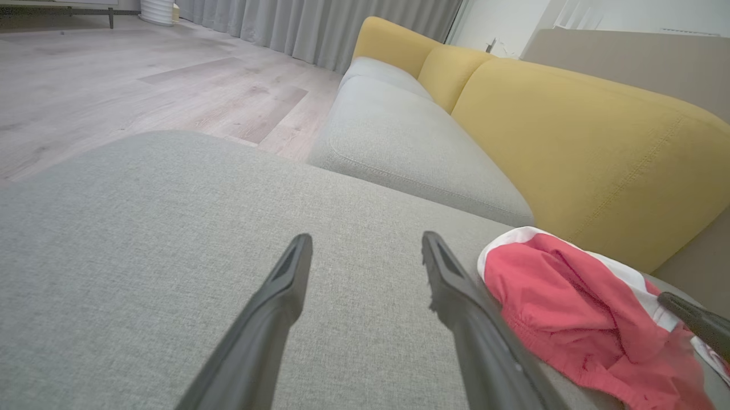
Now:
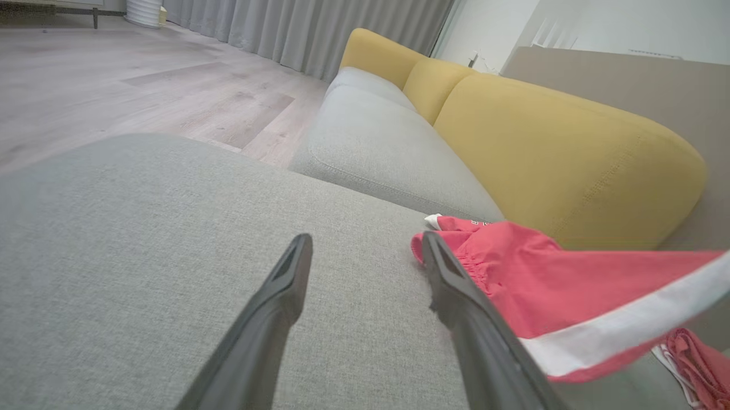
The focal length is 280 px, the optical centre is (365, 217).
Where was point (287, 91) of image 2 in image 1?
[301, 84]
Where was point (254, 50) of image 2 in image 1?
[266, 44]
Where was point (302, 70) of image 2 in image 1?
[315, 63]
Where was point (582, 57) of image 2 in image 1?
[609, 38]
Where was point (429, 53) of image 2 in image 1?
[443, 40]
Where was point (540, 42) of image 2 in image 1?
[563, 23]
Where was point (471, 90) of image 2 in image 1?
[491, 76]
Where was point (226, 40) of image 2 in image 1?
[238, 34]
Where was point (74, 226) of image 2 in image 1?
[101, 228]
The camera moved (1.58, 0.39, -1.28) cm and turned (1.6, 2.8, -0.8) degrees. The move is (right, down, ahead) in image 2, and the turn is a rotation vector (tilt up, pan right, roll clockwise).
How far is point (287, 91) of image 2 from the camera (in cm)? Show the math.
In image 1: (301, 84)
Lens distortion: small
With the camera's turn undone = (301, 84) rotated by (-1.6, -2.8, 0.8) degrees = (289, 91)
Disparity in x = 289 - 287 = 2 px, too small to triangulate
Depth ~ 232.5 cm
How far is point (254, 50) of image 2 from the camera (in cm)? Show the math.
In image 1: (266, 44)
Lens distortion: small
With the camera's turn undone = (266, 44) rotated by (-1.6, -2.8, 0.8) degrees = (255, 50)
Disparity in x = 255 - 254 = 1 px, too small to triangulate
Depth ~ 324.3 cm
